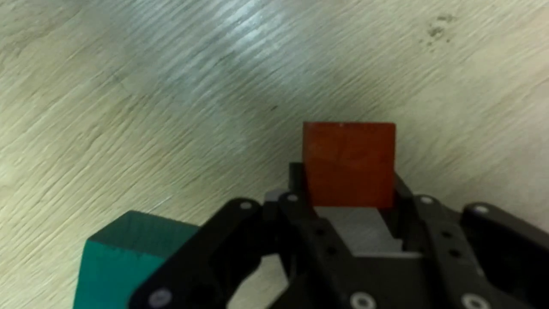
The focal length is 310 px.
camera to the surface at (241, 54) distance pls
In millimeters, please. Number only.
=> 200
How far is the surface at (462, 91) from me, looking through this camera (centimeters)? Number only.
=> 20
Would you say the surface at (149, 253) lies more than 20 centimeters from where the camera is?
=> Nope.
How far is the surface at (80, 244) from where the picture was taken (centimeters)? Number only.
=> 22
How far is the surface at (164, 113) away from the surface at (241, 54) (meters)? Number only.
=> 0.06
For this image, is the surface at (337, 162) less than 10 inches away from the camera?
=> Yep.
